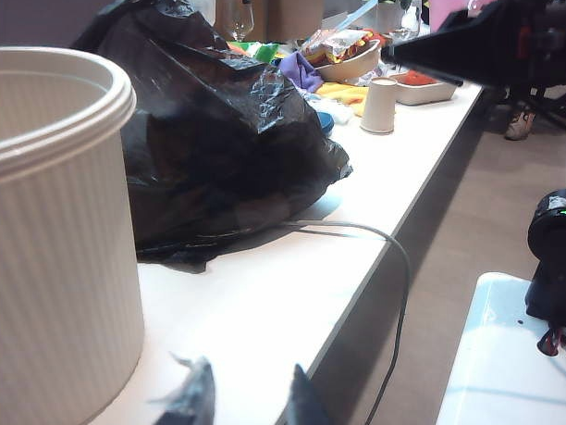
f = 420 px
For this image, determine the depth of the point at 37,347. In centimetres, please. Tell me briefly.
Looking through the camera, the point at 37,347 is about 28.2 cm away.
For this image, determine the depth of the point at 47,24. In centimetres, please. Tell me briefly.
Looking through the camera, the point at 47,24 is about 76.8 cm away.
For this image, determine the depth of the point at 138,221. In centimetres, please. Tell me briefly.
Looking through the camera, the point at 138,221 is about 51.2 cm away.
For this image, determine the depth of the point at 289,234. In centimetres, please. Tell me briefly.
Looking through the camera, the point at 289,234 is about 58.2 cm away.
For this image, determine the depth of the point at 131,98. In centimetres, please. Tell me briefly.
Looking through the camera, the point at 131,98 is about 28.9 cm away.
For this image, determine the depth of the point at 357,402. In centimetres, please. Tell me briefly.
Looking through the camera, the point at 357,402 is about 124.1 cm away.
